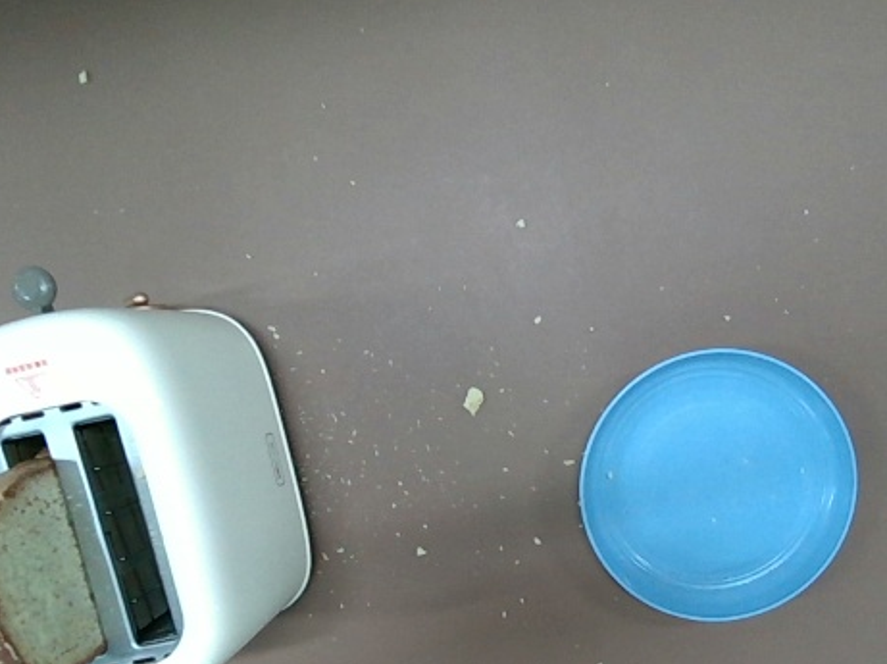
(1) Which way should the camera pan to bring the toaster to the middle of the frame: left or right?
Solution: left
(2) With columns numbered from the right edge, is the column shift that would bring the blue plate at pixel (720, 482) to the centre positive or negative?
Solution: positive
